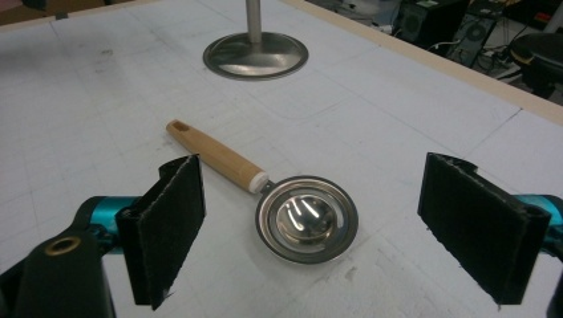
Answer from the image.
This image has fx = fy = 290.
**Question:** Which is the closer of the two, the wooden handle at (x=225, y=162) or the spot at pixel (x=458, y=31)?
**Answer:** The wooden handle at (x=225, y=162) is closest.

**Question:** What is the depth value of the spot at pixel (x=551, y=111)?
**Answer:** The depth is 29.4 centimeters.

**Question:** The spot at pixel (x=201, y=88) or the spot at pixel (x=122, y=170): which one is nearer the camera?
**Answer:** The spot at pixel (x=122, y=170), by the look of it.

